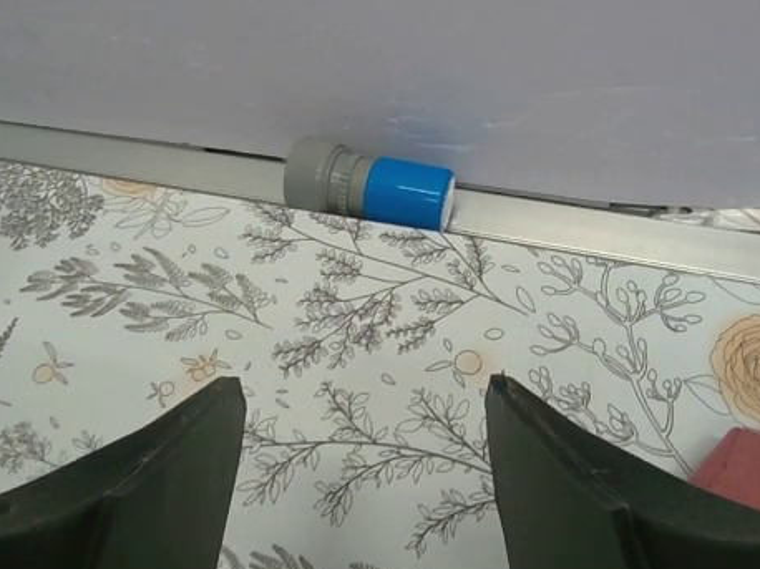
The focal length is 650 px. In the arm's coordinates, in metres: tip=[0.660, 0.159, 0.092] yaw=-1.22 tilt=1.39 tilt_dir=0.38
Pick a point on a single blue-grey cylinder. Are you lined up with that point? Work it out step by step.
Single blue-grey cylinder: pixel (369, 183)
Going straight down, the gripper lands at: (399, 473)
Error right in the picture ≈ -0.008 m
Error up in the picture ≈ 0.109 m
Picture right, in the arm's axes = (cos(yaw), sin(yaw)) = (cos(-1.22), sin(-1.22)) = (0.344, -0.939)
Picture up, in the arm's axes = (-sin(yaw), cos(yaw)) = (0.939, 0.344)
Move = error right × picture right + error up × picture up = -0.008 × (0.344, -0.939) + 0.109 × (0.939, 0.344) = (0.100, 0.045) m
New position = tip + move = (0.660, 0.159) + (0.100, 0.045) = (0.760, 0.204) m
Distance to move = √(0.100² + 0.045²) = 0.110 m
Lined up (within 0.02 m)? 0.110 ≥ 0.02, so no
